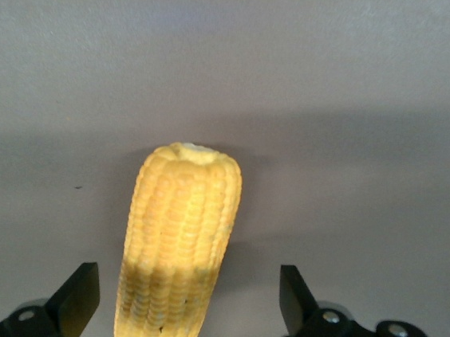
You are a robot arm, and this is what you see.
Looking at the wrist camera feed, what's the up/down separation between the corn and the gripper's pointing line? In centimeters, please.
up 3.6
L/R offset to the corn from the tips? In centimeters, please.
left 0.2
